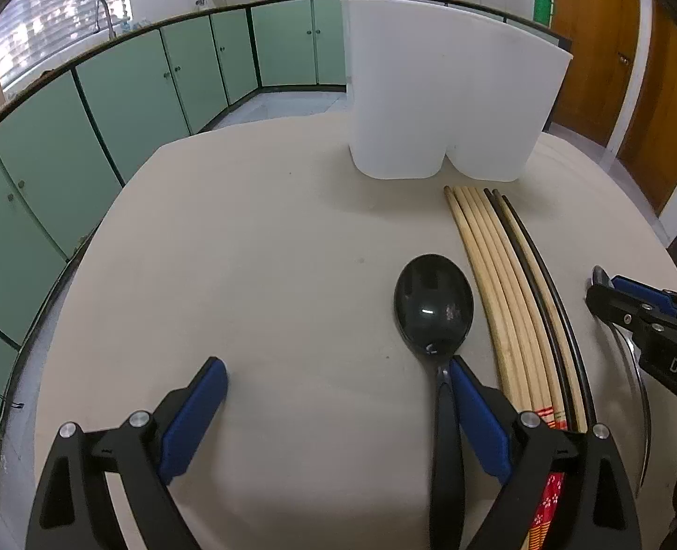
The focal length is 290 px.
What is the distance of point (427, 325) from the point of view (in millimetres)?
111

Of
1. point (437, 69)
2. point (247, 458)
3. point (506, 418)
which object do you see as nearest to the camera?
point (506, 418)

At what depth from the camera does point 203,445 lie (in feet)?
0.306

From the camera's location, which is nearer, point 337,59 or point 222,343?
point 222,343

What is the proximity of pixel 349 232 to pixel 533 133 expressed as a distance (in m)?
0.156

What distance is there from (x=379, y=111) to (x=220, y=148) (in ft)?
0.541

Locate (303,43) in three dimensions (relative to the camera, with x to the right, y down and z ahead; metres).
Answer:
(-0.236, -1.599, 1.502)

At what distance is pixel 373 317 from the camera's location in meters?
0.128

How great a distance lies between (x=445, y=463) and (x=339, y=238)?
4.79 inches

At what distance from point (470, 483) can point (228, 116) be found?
2.022 m

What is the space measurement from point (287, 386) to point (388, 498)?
61 millimetres

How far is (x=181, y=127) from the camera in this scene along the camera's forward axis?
4.013 feet

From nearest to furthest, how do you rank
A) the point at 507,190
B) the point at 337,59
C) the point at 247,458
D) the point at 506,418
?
the point at 506,418
the point at 247,458
the point at 507,190
the point at 337,59

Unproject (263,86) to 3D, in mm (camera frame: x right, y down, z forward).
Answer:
(-578, -1471, 1844)

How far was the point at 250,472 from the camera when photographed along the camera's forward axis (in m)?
0.088

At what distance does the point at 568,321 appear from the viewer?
117mm

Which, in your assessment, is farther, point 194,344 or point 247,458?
point 194,344

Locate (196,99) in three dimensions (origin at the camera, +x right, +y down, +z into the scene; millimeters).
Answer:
(-792, -996, 1252)

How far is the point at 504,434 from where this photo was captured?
0.206 ft

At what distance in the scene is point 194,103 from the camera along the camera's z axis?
4.126 ft

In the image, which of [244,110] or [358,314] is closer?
[358,314]

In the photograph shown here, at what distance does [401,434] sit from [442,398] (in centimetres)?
2.1

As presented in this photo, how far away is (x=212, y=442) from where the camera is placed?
94 mm
